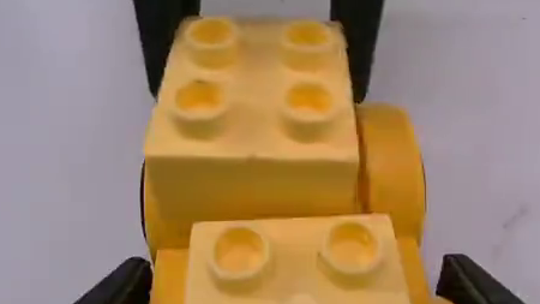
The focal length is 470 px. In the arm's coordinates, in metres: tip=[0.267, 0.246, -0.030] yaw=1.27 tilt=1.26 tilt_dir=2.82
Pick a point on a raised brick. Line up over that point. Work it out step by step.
Raised brick: at (252, 130)
Spot straight below the gripper: (303, 284)
Offset right in the image ≈ -0.009 m
Offset up in the image ≈ 0.009 m
Image right, in the arm's axes = (cos(yaw), sin(yaw)) = (cos(1.27), sin(1.27)) = (0.296, 0.955)
Image up, in the arm's axes = (-sin(yaw), cos(yaw)) = (-0.955, 0.296)
Move = offset right × image right + offset up × image up = -0.009 × (0.296, 0.955) + 0.009 × (-0.955, 0.296) = (-0.011, -0.006) m
Goal = tip + move = (0.267, 0.246) + (-0.011, -0.006) = (0.256, 0.240) m
Distance to move = √((-0.011)² + (-0.006)²) = 0.013 m
Lined up to begin with (within 0.02 m)? 0.013 < 0.02, so yes
